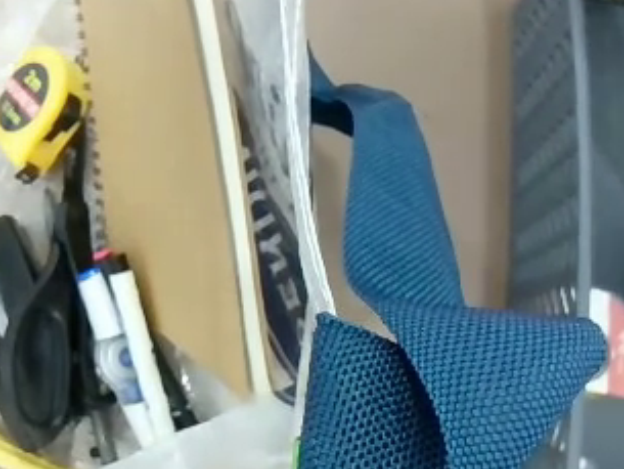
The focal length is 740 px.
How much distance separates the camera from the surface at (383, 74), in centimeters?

39.8 centimeters

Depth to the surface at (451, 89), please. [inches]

15.7 inches

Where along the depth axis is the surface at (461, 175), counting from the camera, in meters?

0.388 meters

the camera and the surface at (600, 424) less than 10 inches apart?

no

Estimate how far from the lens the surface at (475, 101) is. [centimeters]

39.7 centimeters

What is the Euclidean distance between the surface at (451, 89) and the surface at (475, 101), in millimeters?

15 millimeters

